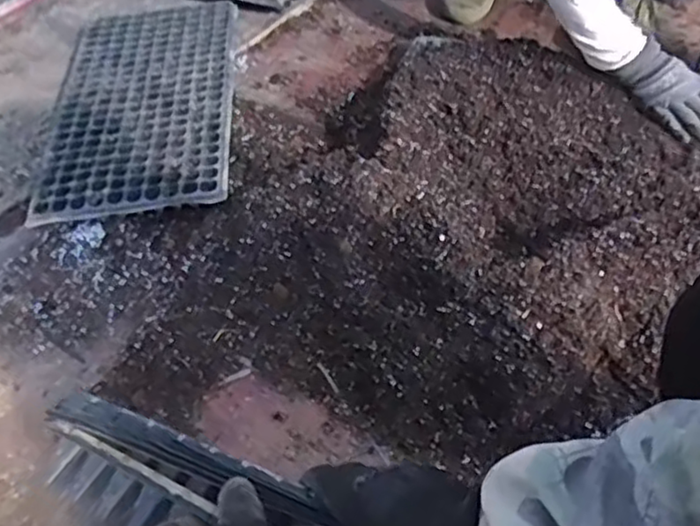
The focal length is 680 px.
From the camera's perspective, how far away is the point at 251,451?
748 mm

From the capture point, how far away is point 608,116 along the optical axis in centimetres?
98.2

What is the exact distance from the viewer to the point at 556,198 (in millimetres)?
917

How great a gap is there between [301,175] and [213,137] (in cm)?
19.9

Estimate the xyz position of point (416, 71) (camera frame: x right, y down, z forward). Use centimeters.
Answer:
(10.6, -30.5, 108.6)

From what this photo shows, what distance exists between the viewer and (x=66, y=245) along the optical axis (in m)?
0.97

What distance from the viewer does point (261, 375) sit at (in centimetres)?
80.7

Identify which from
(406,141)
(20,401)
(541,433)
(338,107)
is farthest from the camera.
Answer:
(338,107)

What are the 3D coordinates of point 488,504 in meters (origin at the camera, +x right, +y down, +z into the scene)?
(0.070, 0.121, 0.340)

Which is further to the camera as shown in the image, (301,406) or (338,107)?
(338,107)

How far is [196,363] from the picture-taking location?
81.8 cm

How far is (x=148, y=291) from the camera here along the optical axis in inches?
35.61

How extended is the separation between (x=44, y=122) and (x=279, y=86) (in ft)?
1.28

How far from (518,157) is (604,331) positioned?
0.30m

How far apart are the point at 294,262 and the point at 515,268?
270 millimetres

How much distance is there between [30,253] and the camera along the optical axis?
3.181ft

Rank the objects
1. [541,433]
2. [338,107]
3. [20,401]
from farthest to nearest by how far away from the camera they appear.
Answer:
[338,107]
[20,401]
[541,433]

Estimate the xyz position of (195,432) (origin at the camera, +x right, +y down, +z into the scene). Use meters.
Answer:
(-0.173, 0.189, 0.771)

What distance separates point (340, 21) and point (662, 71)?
61.7cm

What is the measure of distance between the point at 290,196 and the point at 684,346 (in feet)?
1.90

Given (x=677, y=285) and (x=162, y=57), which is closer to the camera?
(x=677, y=285)

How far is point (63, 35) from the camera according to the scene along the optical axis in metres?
1.41

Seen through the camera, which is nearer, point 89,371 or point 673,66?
point 89,371
